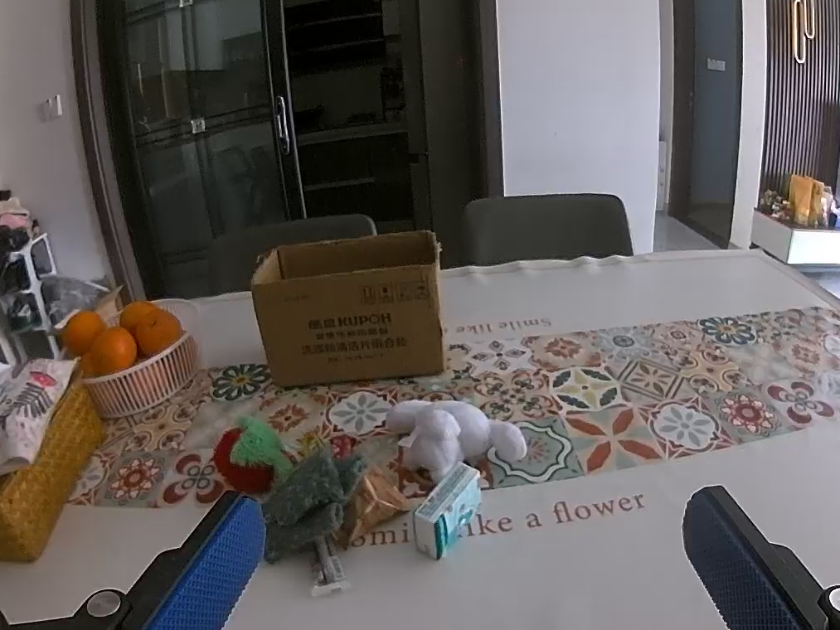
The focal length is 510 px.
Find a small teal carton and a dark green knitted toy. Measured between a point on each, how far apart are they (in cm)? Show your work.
Small teal carton: at (444, 513), depth ≈ 39.2 cm
Dark green knitted toy: at (308, 505), depth ≈ 39.5 cm
Gap across the image ≈ 11.3 cm
Depth gap = 39.5 − 39.2 = 0.3 cm
Total distance = √(gap across the image² + depth gap²) = √(11.3² + 0.3²) = 11.3 cm
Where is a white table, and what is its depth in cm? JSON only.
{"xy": [755, 480], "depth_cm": 45.4}
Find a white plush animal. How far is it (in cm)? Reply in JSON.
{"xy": [452, 434], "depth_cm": 47.3}
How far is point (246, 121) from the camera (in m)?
1.588
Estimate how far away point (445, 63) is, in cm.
168.7
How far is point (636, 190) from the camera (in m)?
1.780
